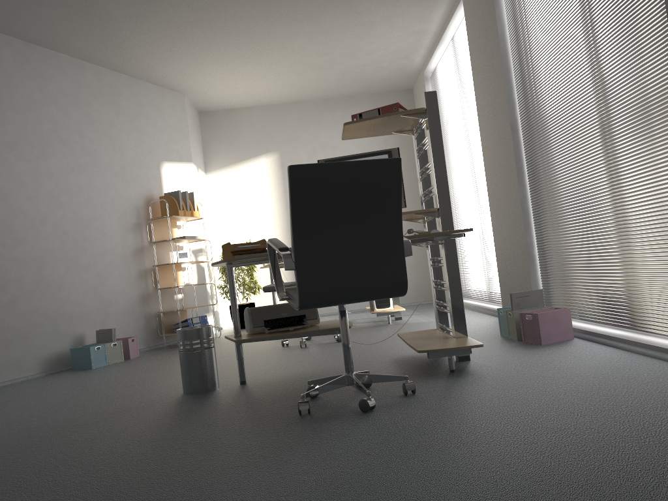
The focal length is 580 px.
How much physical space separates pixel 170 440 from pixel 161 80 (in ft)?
17.2

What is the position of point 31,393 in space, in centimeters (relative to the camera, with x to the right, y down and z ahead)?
(-211, 100, 404)

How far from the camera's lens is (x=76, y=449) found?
93.2 inches

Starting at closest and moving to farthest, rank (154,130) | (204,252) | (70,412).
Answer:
(70,412) < (154,130) < (204,252)

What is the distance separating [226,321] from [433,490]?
261 inches

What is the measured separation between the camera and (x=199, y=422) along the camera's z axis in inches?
102

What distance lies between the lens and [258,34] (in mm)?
5693

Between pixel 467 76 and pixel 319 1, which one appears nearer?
pixel 319 1

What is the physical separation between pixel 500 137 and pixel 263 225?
404 centimetres

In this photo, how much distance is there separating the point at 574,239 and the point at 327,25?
10.8 feet

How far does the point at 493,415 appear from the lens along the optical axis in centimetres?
214

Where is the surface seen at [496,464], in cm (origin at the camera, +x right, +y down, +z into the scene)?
(46, 61, 165)

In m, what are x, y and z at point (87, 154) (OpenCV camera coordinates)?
(-2.44, -0.94, 5.71)

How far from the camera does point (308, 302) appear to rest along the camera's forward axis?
2.41 metres

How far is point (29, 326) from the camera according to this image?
4931 millimetres

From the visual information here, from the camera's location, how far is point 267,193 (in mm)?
7979

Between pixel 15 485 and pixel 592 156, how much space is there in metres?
3.23

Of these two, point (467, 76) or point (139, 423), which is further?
point (467, 76)

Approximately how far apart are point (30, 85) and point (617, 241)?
16.3 ft

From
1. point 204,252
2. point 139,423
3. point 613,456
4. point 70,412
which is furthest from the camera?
point 204,252

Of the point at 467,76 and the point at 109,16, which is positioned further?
the point at 467,76

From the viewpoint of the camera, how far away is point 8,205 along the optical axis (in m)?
4.89

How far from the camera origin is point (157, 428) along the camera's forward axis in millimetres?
2572
